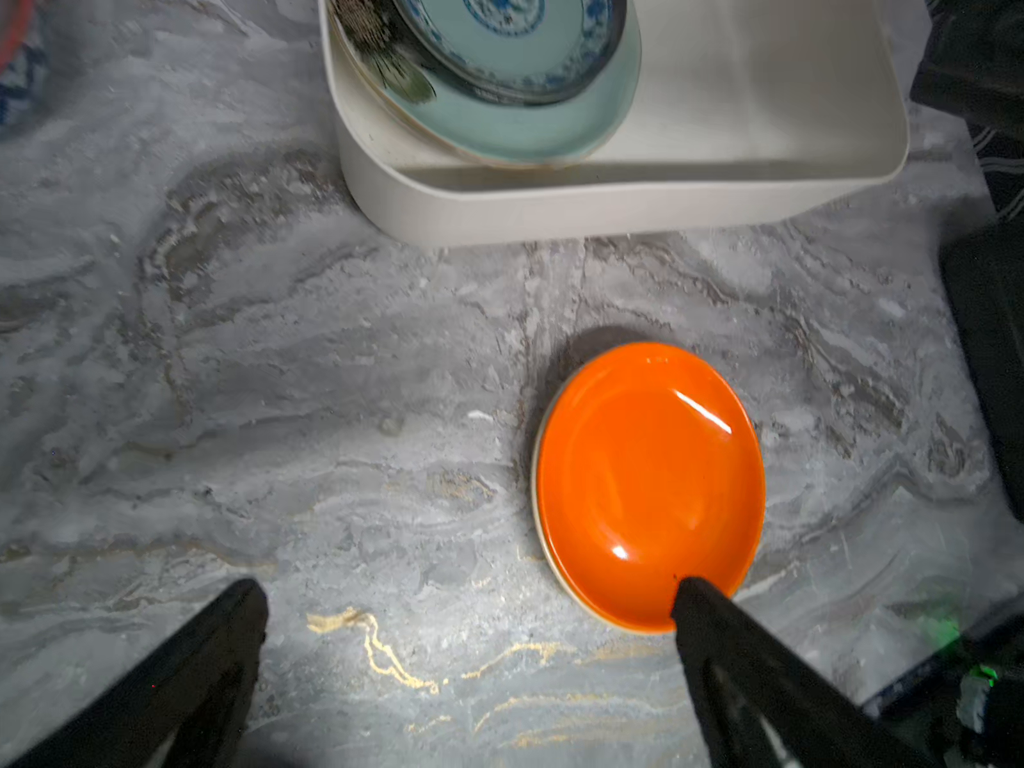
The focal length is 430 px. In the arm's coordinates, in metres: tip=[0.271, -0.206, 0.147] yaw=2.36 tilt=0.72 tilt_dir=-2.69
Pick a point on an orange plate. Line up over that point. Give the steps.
Orange plate: pixel (646, 491)
Where the gripper would land: (393, 520)
Error right in the picture ≈ 0.156 m
Error up in the picture ≈ 0.011 m
Picture right, in the arm's axes = (cos(yaw), sin(yaw)) = (cos(2.36), sin(2.36)) = (-0.710, 0.704)
Picture up, in the arm's axes = (-sin(yaw), cos(yaw)) = (-0.704, -0.710)
Move = error right × picture right + error up × picture up = 0.156 × (-0.710, 0.704) + 0.011 × (-0.704, -0.710) = (-0.119, 0.102) m
Goal = tip + move = (0.271, -0.206) + (-0.119, 0.102) = (0.152, -0.104) m
Distance to move = √((-0.119)² + 0.102²) = 0.157 m
Lined up before the move (within 0.02 m)? 0.157 ≥ 0.02, so no
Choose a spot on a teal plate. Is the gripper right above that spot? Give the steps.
Teal plate: pixel (502, 134)
Where the gripper would land: (393, 520)
Error right in the picture ≈ 0.051 m
Error up in the picture ≈ 0.201 m
Picture right, in the arm's axes = (cos(yaw), sin(yaw)) = (cos(2.36), sin(2.36)) = (-0.710, 0.704)
Picture up, in the arm's axes = (-sin(yaw), cos(yaw)) = (-0.704, -0.710)
Move = error right × picture right + error up × picture up = 0.051 × (-0.710, 0.704) + 0.201 × (-0.704, -0.710) = (-0.178, -0.107) m
Goal = tip + move = (0.271, -0.206) + (-0.178, -0.107) = (0.093, -0.313) m
Distance to move = √((-0.178)² + (-0.107)²) = 0.208 m
Lined up (within 0.02 m)? 0.208 ≥ 0.02, so no
